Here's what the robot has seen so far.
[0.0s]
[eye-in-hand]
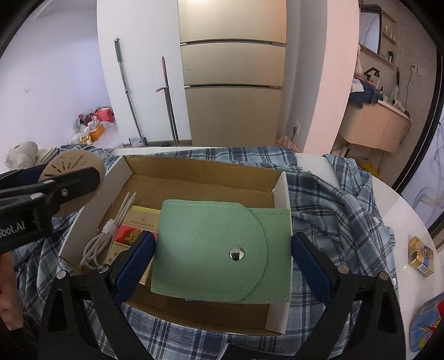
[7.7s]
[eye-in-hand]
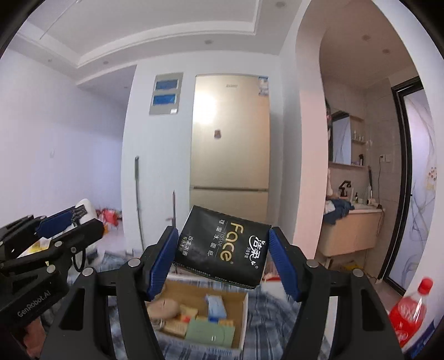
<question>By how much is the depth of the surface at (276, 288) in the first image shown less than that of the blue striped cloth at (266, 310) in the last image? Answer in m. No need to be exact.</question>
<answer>0.24</answer>
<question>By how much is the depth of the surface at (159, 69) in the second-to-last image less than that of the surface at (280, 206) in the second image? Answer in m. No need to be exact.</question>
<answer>0.45</answer>
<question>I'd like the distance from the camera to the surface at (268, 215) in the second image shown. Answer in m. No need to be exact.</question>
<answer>1.62</answer>
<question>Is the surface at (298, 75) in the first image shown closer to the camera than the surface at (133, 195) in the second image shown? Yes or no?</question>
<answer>yes</answer>
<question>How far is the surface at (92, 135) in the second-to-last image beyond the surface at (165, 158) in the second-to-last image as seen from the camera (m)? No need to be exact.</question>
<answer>1.64</answer>
